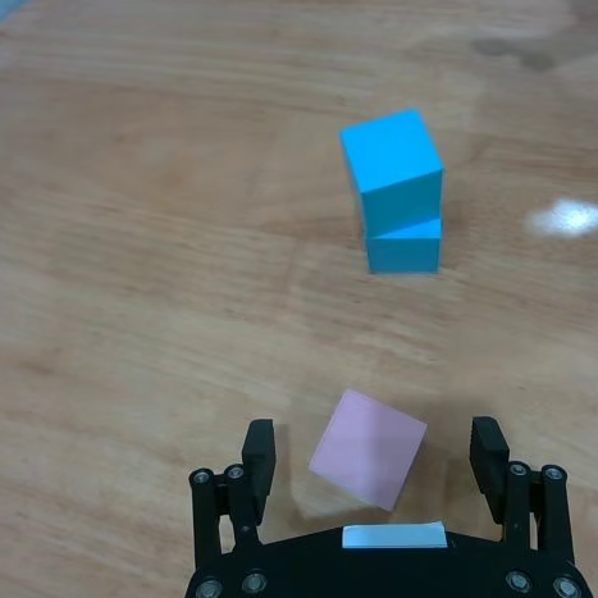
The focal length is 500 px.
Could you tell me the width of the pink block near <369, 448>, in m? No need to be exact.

about 0.03 m

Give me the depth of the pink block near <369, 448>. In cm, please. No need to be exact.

about 17 cm

